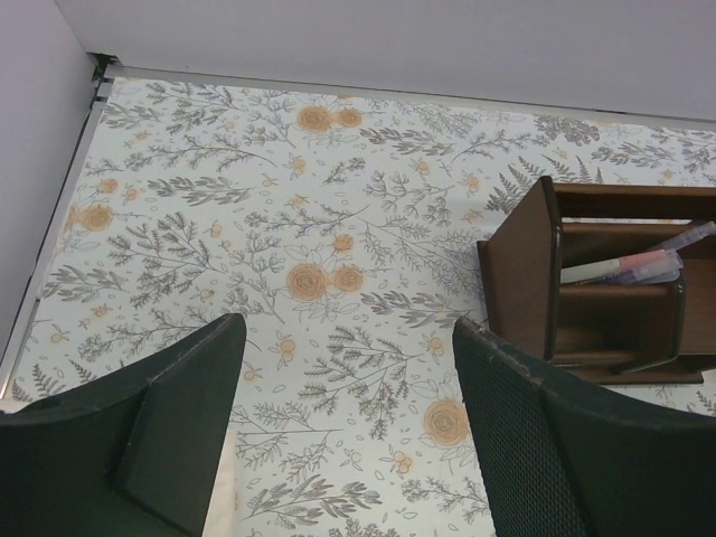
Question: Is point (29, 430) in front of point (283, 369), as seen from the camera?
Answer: yep

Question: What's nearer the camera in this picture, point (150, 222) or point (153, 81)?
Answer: point (150, 222)

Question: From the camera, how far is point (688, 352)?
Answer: approx. 0.338 meters

